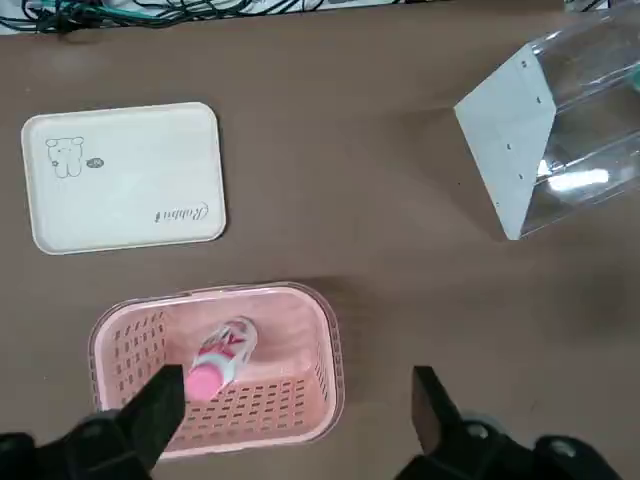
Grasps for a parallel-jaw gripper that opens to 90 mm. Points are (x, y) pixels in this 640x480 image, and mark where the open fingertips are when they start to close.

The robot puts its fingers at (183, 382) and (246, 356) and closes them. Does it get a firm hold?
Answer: Yes

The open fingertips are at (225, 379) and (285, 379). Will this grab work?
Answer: No

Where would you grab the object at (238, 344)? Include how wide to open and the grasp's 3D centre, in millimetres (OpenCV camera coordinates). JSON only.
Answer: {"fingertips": [[193, 352], [235, 386]], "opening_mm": 64, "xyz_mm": [-126, 146, 457]}

